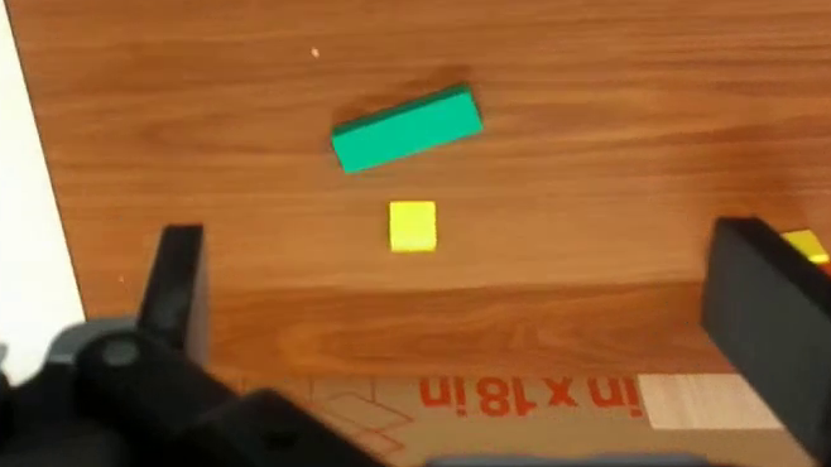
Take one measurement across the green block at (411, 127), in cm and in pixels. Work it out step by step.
Physical size ≈ 9.1 cm
Endpoints: (337, 153), (475, 106)
Size in the image = √((475 - 337)² + (153 - 106)²) = 146 px
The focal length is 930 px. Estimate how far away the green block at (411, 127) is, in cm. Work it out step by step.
Depth = focal length · physical size / size in the image = 930 · 9.1 / 146 = 58.0 cm
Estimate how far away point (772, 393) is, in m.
0.14
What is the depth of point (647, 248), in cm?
60.6
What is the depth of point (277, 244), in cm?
63.3
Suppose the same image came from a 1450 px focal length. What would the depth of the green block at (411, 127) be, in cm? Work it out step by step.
Depth = focal length · physical size / size in the image = 1450 · 9.1 / 146 = 90.4 cm
